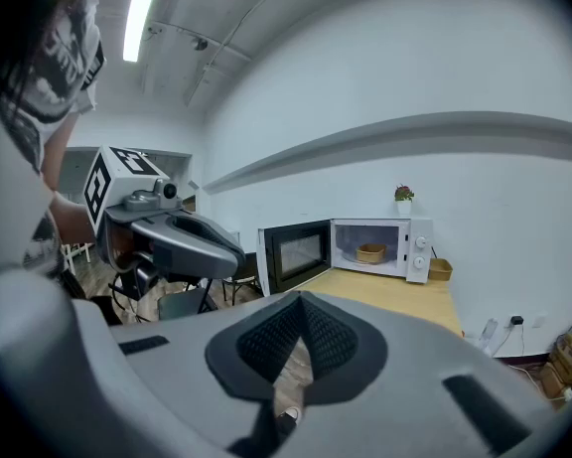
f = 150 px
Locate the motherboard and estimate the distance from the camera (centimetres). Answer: not in frame
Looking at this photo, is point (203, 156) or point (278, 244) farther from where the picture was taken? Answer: point (203, 156)
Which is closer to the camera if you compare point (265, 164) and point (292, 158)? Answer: point (292, 158)
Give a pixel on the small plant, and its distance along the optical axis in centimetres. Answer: (405, 196), 60.7 cm
